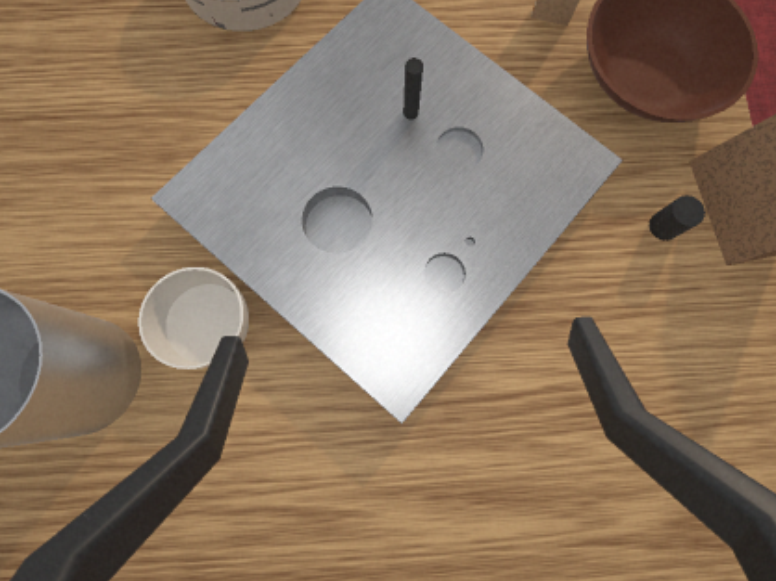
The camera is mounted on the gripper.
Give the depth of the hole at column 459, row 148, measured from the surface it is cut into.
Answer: approximately 4 millimetres
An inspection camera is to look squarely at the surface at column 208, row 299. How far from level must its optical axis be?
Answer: approximately 90°
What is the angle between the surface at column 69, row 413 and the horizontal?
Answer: approximately 89°
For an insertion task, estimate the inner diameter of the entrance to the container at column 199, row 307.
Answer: approximately 53 millimetres
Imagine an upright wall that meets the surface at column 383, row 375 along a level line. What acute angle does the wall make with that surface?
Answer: approximately 90°
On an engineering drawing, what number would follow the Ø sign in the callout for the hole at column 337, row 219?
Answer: approximately 40 millimetres
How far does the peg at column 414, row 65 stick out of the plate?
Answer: approximately 43 millimetres
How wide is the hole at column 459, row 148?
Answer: approximately 29 millimetres
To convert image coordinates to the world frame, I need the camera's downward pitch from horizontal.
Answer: approximately 78°
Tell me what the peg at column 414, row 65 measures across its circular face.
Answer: approximately 10 millimetres
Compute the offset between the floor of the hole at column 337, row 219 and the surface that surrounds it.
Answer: approximately 13 millimetres
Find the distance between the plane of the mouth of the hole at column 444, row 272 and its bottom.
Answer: approximately 7 millimetres
